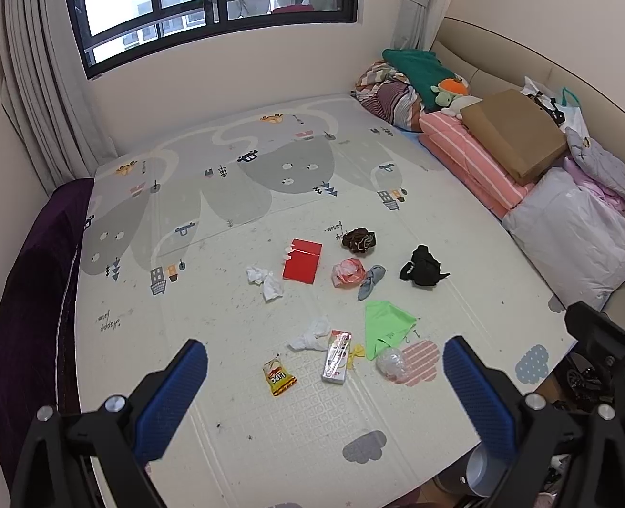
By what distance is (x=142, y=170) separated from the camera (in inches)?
46.77

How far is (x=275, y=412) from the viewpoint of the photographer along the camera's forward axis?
0.607 metres

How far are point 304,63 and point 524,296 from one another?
5.150ft

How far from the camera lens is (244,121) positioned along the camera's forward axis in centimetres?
141.5

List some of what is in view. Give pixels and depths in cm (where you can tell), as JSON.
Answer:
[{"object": "red envelope", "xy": [302, 262], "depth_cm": 81.9}, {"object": "clear plastic ball", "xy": [391, 363]}, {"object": "pink bag", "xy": [348, 273], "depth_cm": 78.2}, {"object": "patterned play mat", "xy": [237, 180], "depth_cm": 109.9}, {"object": "brown paper bag", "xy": [514, 139], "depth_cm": 84.0}, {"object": "yellow snack packet", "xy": [279, 375], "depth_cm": 66.0}]

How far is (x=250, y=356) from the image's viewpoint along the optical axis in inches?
27.19

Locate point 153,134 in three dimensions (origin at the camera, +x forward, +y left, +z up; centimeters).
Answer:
(135.6, 88.7, 66.6)

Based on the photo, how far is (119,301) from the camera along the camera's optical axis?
77.5cm

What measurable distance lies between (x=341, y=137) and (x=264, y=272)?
807 millimetres

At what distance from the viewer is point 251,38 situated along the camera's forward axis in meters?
1.204

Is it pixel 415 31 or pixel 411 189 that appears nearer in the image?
pixel 411 189

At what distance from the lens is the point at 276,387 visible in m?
0.643

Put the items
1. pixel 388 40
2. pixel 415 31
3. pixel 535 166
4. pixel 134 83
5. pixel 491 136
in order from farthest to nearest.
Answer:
pixel 388 40
pixel 415 31
pixel 134 83
pixel 491 136
pixel 535 166

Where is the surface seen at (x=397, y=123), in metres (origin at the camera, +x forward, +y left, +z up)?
(1.359, -0.435, 0.678)

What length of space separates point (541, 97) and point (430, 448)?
142.0 centimetres

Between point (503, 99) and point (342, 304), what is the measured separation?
107.9 cm

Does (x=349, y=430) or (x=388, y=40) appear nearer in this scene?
(x=349, y=430)

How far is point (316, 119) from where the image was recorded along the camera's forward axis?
140.5 cm
